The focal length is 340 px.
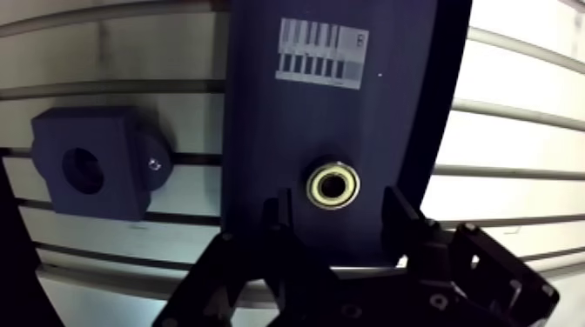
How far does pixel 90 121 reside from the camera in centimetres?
17.9

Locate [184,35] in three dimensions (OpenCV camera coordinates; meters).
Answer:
(-0.056, -0.078, 0.180)

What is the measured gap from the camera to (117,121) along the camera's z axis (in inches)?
7.09

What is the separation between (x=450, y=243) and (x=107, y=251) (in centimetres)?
26.1

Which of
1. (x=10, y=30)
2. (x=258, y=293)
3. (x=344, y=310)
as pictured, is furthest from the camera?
(x=258, y=293)

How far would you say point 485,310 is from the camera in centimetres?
8.4

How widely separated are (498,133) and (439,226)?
13.2cm

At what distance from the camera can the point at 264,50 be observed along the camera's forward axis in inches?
7.09

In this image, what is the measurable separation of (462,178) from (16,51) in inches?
13.63

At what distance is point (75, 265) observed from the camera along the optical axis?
0.268 m

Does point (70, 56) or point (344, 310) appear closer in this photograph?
point (344, 310)

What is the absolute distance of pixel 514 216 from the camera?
24.5 centimetres

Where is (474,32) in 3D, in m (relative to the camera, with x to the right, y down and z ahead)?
(0.128, -0.089, 0.181)

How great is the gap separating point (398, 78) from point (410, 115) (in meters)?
0.025

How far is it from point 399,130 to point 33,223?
1.040ft

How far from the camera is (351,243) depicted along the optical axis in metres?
0.239

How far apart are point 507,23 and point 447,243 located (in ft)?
0.541

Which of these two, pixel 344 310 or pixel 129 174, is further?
pixel 129 174

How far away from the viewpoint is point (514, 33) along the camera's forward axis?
17.5 cm

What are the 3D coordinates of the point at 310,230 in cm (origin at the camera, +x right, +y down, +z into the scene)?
(2.2, 4.6, 23.7)

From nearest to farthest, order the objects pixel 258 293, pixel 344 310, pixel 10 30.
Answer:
pixel 344 310 < pixel 10 30 < pixel 258 293

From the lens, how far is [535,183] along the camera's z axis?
231mm

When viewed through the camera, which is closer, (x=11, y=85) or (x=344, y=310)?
(x=344, y=310)
